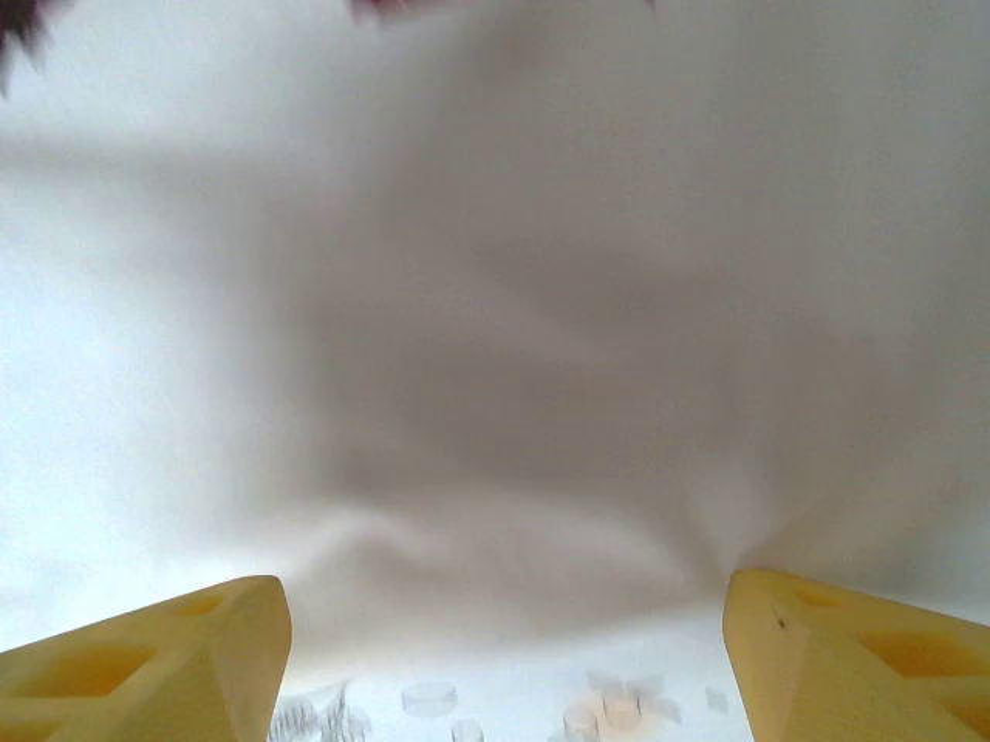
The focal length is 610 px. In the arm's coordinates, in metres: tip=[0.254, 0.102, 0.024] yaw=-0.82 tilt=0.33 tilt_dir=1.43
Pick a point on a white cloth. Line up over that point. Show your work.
White cloth: pixel (497, 323)
Spot straight below the gripper: (523, 554)
Offset right in the picture ≈ -0.003 m
Offset up in the picture ≈ 0.041 m
Picture right, in the arm's axes = (cos(yaw), sin(yaw)) = (cos(-0.82), sin(-0.82)) = (0.682, -0.731)
Picture up, in the arm's axes = (-sin(yaw), cos(yaw)) = (0.731, 0.682)
Move = offset right × picture right + offset up × picture up = -0.003 × (0.682, -0.731) + 0.041 × (0.731, 0.682) = (0.028, 0.030) m
Goal = tip + move = (0.254, 0.102) + (0.028, 0.030) = (0.282, 0.132) m
Length of the move = √(0.028² + 0.030²) = 0.041 m
Lined up before moving (within 0.02 m)? 0.041 ≥ 0.02, so no
